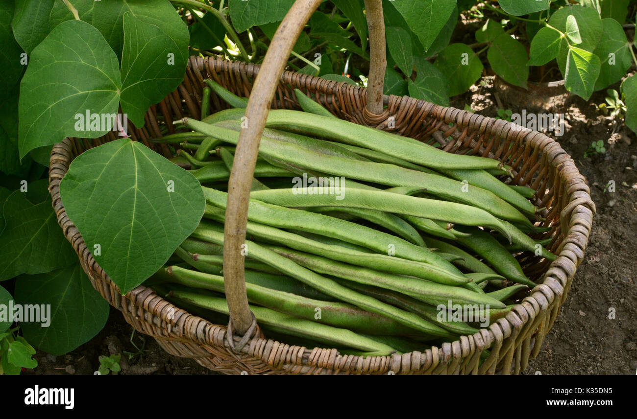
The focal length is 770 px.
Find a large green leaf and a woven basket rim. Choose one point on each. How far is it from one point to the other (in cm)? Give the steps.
Large green leaf: pixel (131, 207), depth ≈ 50.5 cm
Woven basket rim: pixel (381, 362), depth ≈ 46.2 cm
Difference in the image plane ≈ 18.5 cm
Depth difference = 50.5 − 46.2 = 4.3 cm
Straight-line distance = √(difference in the image plane² + depth difference²) = √(18.5² + 4.3²) = 19.0 cm
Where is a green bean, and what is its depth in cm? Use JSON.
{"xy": [369, 170], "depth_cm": 55.9}
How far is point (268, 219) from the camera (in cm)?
53.0
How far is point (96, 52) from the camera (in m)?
0.535
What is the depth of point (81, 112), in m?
0.532
